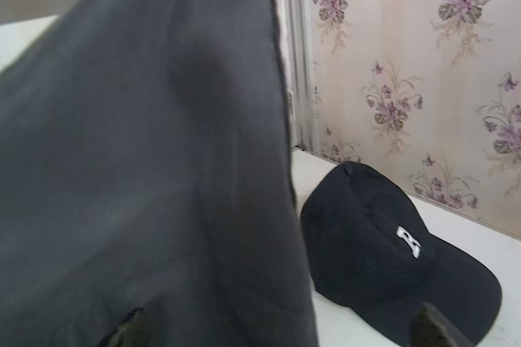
What forward distance along the gripper's axis separates the fingertips from the white letter seen at (405, 236), in metres? Format: JSON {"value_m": 0.233}
Determine the left-right offset of the white letter seen at (405, 236) from the fingertips. (in metres) Format: JSON Positive means right. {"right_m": 0.148}
